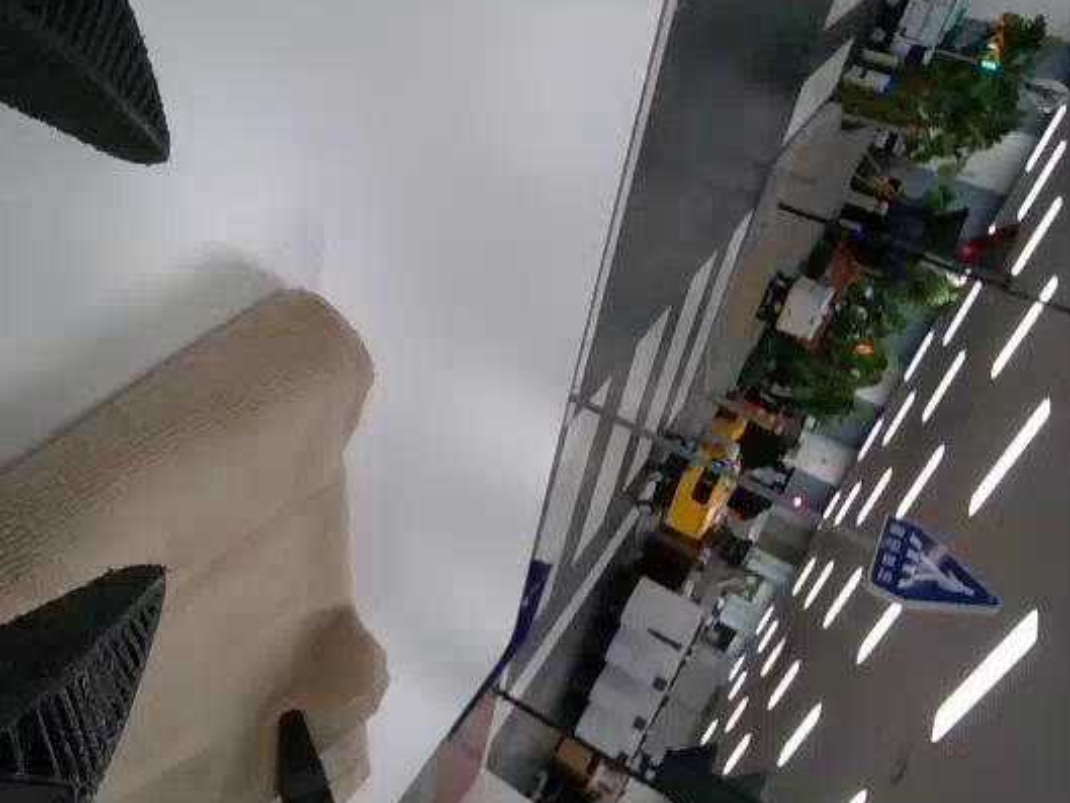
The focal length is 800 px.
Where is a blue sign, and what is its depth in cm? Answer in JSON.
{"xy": [919, 573], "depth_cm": 316.6}
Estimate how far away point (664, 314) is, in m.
5.190
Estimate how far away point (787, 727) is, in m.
7.774
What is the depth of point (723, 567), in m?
9.796
